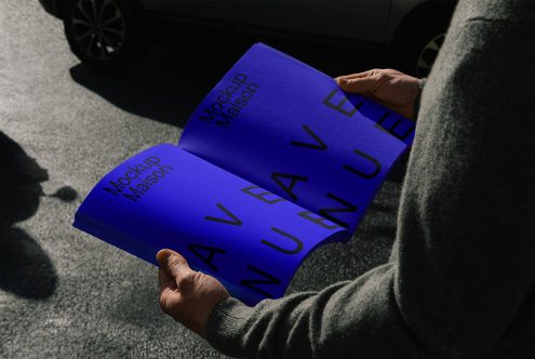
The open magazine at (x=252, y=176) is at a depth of 130.0cm.
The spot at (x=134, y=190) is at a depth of 122.5cm.
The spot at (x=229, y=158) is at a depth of 131.8cm.
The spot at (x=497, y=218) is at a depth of 88.7cm.
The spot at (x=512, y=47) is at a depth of 85.9cm.
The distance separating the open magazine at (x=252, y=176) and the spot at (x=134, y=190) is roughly 15.4cm.
